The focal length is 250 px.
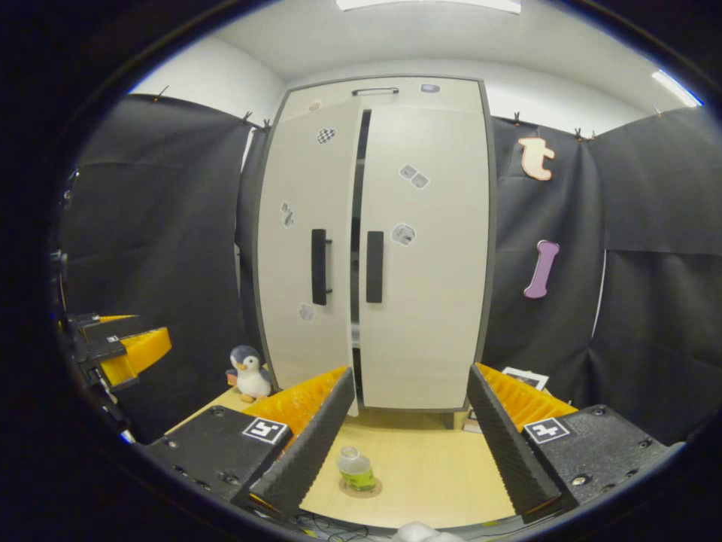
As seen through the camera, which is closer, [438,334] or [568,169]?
[438,334]

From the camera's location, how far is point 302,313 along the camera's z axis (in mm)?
473

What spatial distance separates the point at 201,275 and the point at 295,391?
1059 mm

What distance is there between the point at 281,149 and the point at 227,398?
85.8 centimetres

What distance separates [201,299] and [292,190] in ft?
2.681

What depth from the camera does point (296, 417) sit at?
0.088m

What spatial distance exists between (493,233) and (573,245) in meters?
0.758

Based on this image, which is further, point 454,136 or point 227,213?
point 227,213

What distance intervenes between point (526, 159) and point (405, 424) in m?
1.275

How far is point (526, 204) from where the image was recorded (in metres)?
0.818

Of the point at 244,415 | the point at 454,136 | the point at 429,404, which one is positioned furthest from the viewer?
the point at 429,404

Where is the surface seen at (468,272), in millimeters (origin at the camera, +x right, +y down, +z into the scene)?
(203, 3, 427)

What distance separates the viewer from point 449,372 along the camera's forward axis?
46.1 cm

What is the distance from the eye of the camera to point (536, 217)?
81.2 centimetres

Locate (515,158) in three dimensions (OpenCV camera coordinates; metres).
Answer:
(0.667, -0.597, 0.816)

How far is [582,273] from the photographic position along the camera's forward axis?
0.745m

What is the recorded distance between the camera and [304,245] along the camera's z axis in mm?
447

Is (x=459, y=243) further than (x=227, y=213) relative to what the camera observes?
No

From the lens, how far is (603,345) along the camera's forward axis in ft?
2.098

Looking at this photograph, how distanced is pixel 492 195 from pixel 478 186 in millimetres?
34

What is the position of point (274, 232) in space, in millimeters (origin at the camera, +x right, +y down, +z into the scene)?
(-184, -91, 483)

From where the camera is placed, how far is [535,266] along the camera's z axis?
2.740ft

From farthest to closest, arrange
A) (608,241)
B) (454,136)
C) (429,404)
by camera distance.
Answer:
1. (608,241)
2. (429,404)
3. (454,136)
